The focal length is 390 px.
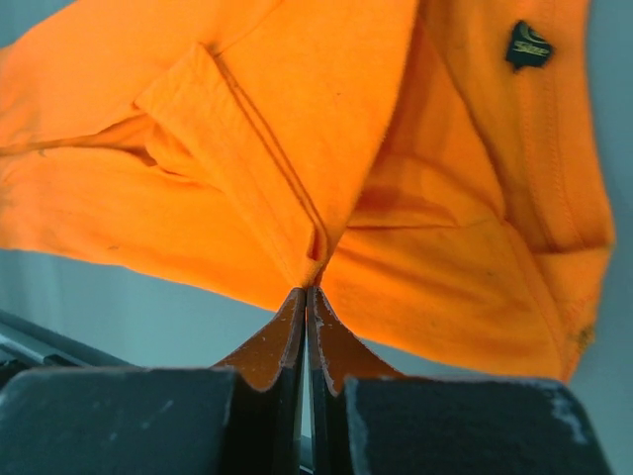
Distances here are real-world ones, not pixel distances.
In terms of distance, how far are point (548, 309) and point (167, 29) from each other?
0.874ft

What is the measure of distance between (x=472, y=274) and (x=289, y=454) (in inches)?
4.73

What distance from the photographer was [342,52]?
17.5 cm

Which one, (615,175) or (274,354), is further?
(615,175)

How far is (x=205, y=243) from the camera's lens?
26.0 centimetres

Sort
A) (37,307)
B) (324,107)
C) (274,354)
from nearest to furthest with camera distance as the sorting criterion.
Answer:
1. (274,354)
2. (324,107)
3. (37,307)

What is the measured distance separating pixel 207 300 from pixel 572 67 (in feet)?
0.784

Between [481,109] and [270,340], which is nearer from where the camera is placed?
[270,340]

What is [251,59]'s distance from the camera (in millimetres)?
207

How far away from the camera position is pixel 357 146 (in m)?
0.173

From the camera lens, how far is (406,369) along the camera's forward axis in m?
0.192

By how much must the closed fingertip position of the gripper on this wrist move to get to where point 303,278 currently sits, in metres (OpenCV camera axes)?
(-0.001, -0.006, 0.001)

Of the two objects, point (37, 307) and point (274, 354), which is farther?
point (37, 307)

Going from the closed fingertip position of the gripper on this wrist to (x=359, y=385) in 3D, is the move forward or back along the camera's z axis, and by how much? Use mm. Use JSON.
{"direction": "back", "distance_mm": 116}

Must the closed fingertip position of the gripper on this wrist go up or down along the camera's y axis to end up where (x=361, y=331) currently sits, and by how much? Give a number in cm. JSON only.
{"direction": "down", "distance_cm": 2.5}

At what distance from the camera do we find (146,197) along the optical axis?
290 millimetres

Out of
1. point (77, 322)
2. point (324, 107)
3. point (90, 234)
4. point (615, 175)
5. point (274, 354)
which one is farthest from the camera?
point (77, 322)

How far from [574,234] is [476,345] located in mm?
59

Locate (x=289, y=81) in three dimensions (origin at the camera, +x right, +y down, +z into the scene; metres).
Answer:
(-0.014, -0.080, 0.194)

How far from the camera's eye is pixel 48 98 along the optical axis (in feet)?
1.175

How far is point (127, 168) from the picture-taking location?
29.2cm

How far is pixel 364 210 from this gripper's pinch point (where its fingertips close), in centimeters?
5.4

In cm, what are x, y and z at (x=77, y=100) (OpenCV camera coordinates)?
(-20.4, -12.0, 32.8)

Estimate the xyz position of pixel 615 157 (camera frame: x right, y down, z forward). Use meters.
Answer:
(0.105, -0.029, 0.134)

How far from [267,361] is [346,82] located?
0.455 feet

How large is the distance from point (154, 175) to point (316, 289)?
189 mm

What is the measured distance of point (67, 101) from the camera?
33.8cm
